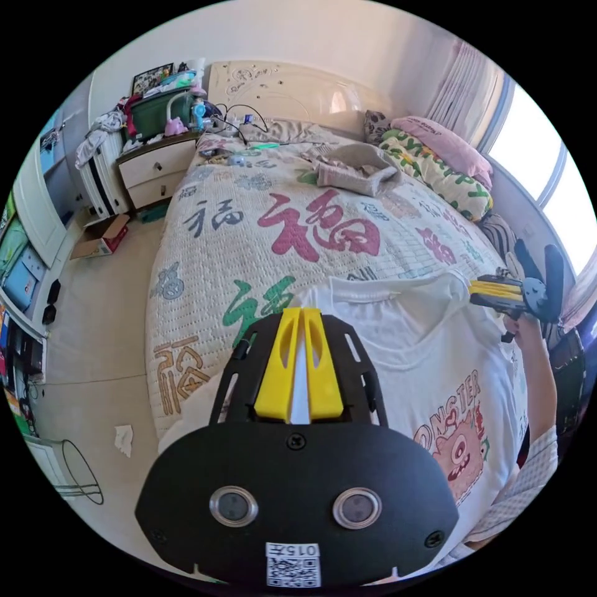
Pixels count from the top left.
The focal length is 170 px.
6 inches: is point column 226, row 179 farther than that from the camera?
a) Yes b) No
a
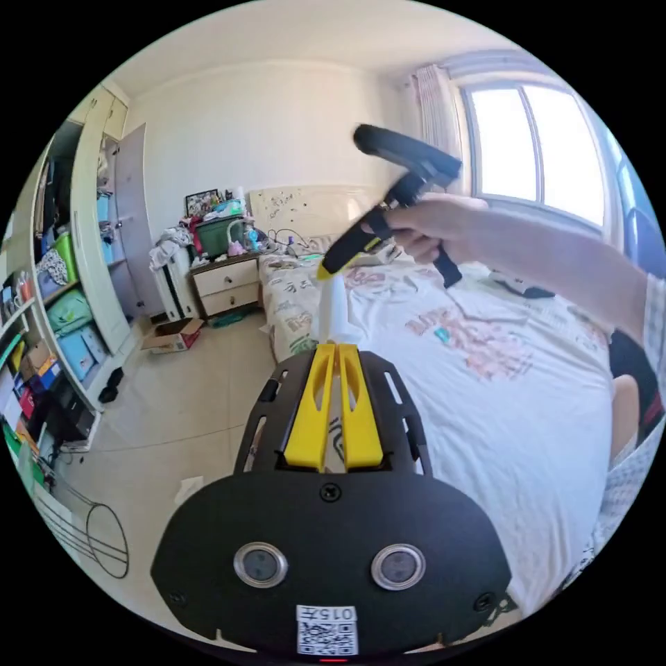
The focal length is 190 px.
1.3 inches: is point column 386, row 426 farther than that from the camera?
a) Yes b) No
a
